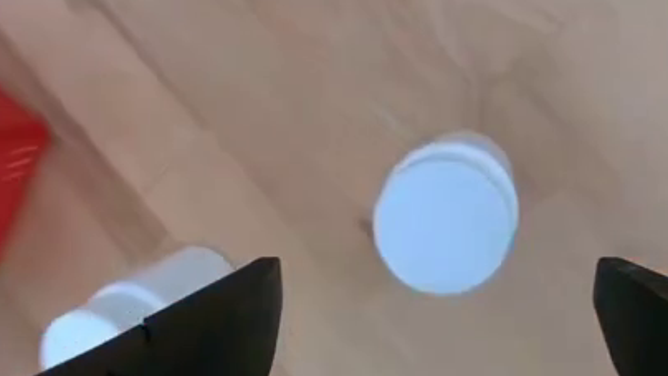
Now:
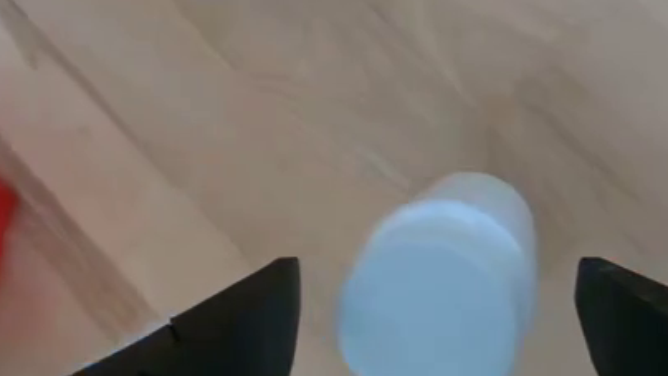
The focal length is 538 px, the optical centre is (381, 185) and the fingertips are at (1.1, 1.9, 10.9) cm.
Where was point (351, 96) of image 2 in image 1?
[369, 62]
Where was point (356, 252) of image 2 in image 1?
[367, 193]
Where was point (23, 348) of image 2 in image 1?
[43, 270]
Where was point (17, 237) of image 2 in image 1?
[46, 168]
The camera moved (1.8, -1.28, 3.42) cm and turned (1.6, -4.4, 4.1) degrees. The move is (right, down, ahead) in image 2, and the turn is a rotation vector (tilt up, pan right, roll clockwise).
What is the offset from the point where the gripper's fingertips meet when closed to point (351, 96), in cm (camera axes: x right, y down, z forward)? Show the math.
Same point in image 1: (369, 62)
Lens distortion: small
Without the rotation = (369, 62) rotated by (-1.6, 4.4, -4.1) degrees = (402, 77)
Parallax in x = 402 - 351 = 51 px
Pixels from centre = 402 - 381 = 21 px
Depth = (focal length × move right - pixels from centre × move ahead) / parallax = (538 × 1.8 - 21 × 3.42) / 51 = (968.4 - 71.82) / 51 = 896.58 / 51 = 17.6 cm
Right of the camera = (x - centre x) × depth / focal length = (351 - 381) × 17.6 / 538 = -1.0 cm
Down from the camera = (y - centre y) × depth / focal length = (96 - 185) × 17.6 / 538 = -2.9 cm
From the fingertips = (right, down, depth) - fingertips = (-1.0, -2.9, 17.6) - (1.1, 1.9, 10.9) = (-2.1, -4.8, 6.7) cm
Between the fingers? no
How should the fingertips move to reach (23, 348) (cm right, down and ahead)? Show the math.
Same point in image 1: (43, 270)
Lens distortion: small
Without the rotation = (43, 270) rotated by (-1.6, 4.4, -4.1) degrees = (104, 303)
Parallax in x = 104 - 23 = 81 px
Pixels from centre = 104 - 381 = -277 px
Depth = (focal length × move right - pixels from centre × move ahead) / parallax = (538 × 1.8 - (-277) × 3.42) / 81 = (968.4 - (-947.34)) / 81 = 1915.74 / 81 = 23.7 cm
Right of the camera ≈ -16.0 cm
Down from the camera ≈ 7.3 cm
From the fingertips = (right, down, depth) - fingertips = (-16.0, 7.3, 23.7) - (1.1, 1.9, 10.9) = (-17.1, 5.4, 12.8) cm
Between the fingers? no
